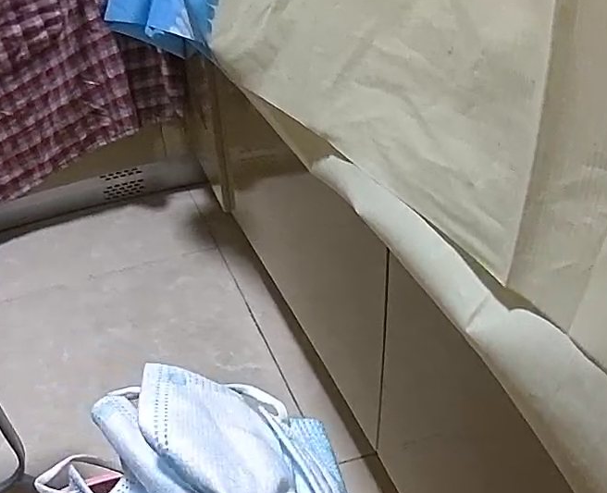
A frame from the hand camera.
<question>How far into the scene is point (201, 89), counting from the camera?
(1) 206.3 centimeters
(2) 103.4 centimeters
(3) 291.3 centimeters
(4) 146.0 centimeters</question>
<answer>2</answer>
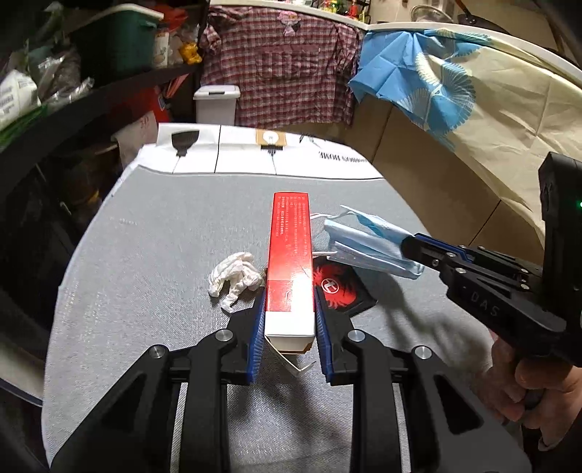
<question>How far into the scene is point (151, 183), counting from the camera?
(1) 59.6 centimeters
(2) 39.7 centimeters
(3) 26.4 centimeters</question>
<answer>3</answer>
